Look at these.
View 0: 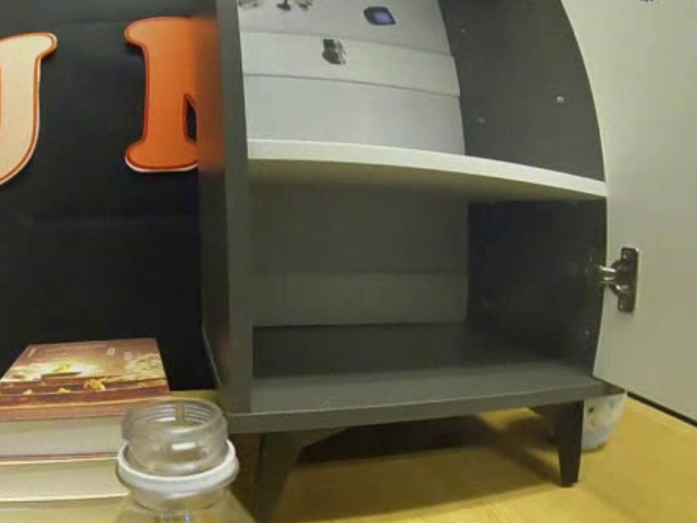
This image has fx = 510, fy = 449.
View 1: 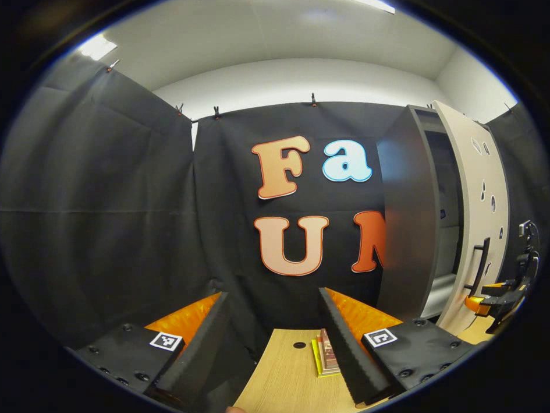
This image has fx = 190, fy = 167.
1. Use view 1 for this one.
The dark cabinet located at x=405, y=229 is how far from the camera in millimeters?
446 mm
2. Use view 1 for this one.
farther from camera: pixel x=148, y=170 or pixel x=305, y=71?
pixel x=305, y=71
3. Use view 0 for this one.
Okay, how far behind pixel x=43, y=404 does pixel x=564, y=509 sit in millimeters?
83 mm
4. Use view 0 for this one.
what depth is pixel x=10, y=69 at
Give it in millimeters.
633 mm
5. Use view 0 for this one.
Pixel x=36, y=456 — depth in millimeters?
321 mm
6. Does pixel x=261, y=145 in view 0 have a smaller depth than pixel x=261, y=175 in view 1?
yep
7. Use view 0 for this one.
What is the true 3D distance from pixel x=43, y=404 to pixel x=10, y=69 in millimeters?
648 mm
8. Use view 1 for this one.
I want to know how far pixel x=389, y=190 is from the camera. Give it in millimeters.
563 mm
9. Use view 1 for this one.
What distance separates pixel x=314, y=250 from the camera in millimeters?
786 mm
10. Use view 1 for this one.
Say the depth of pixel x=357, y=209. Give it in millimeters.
749 mm
